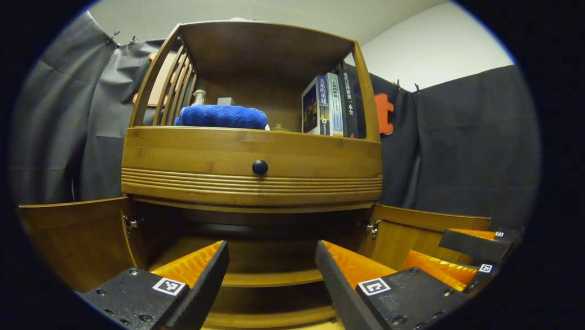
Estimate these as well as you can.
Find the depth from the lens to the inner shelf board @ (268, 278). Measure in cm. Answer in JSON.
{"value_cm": 33.8}
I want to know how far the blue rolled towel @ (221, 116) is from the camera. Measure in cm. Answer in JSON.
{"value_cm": 30.7}
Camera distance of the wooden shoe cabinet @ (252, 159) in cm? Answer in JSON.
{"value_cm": 27.9}
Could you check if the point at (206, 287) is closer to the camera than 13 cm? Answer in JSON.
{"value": true}
